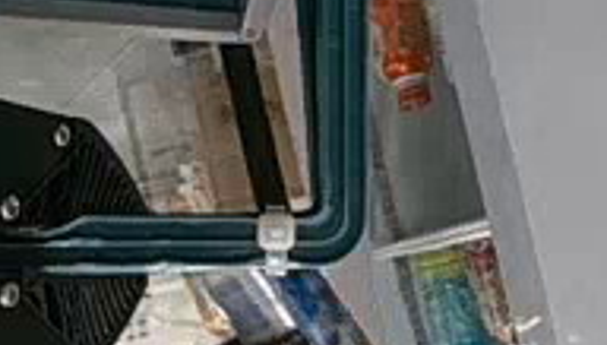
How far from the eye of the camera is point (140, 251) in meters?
0.133

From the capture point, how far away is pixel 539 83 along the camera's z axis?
0.342m

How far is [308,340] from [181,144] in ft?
2.049

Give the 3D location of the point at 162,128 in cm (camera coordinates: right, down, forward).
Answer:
(-18.3, -5.6, 93.7)

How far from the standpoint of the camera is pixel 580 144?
33.9cm

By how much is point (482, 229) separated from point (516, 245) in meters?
0.142

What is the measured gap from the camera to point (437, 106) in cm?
75.7

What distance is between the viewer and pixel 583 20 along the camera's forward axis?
351 mm

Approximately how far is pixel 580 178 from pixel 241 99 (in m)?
0.559

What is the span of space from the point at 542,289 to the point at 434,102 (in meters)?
0.453

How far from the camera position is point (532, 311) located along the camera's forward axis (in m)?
0.334

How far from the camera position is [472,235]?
50.0 centimetres

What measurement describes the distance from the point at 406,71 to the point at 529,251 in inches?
17.14

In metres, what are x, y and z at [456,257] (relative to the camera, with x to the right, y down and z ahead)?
(0.158, 0.088, 0.692)

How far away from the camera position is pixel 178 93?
94.7 centimetres

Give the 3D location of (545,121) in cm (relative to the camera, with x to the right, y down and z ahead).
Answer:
(12.1, -2.5, 33.9)

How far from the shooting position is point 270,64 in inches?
34.59
